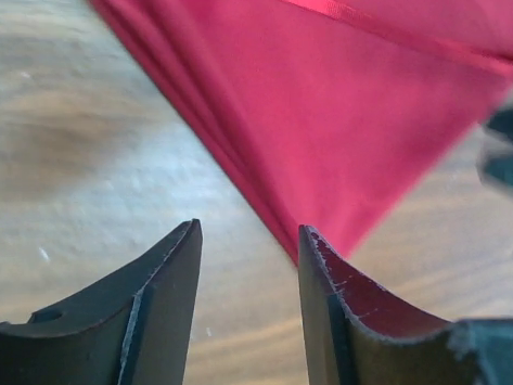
The cloth at pixel (331, 38) on the left side of the tool?
=> No.
Give the along-axis distance from the fingertip plane to the cloth at pixel (331, 38). Measure in millimeters.
=> About 122 millimetres.
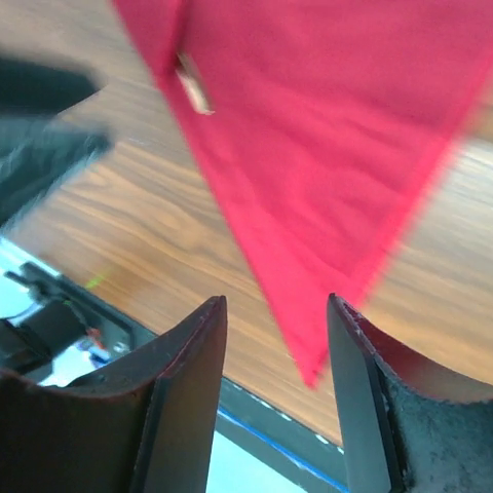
The bright red cloth napkin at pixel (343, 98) on the left side of the tool?
=> No.
Give the along-axis distance from the fingertip plane to the bright red cloth napkin. Measure in millimeters.
=> About 130 millimetres.
